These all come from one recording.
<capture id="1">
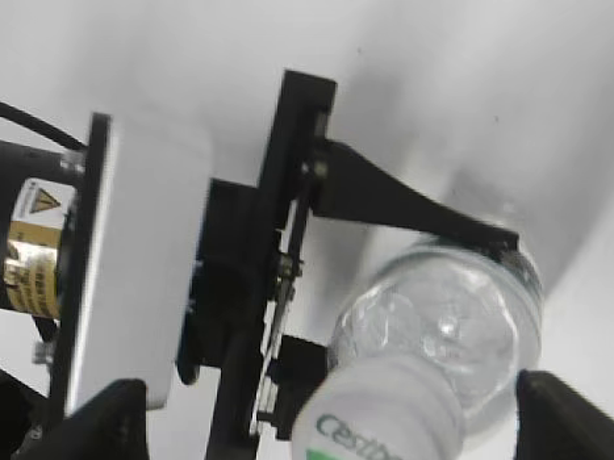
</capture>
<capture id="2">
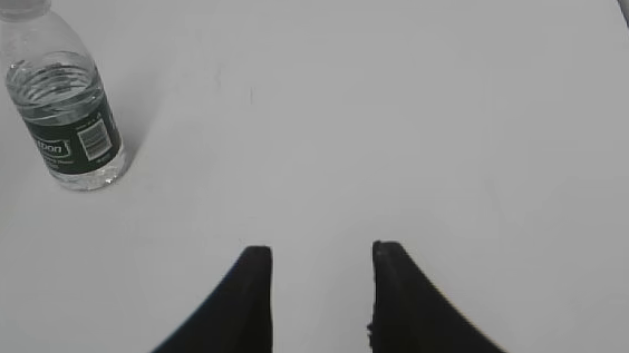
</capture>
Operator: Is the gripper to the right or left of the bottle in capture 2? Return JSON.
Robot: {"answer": "right"}
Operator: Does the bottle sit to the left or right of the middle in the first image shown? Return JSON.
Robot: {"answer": "right"}
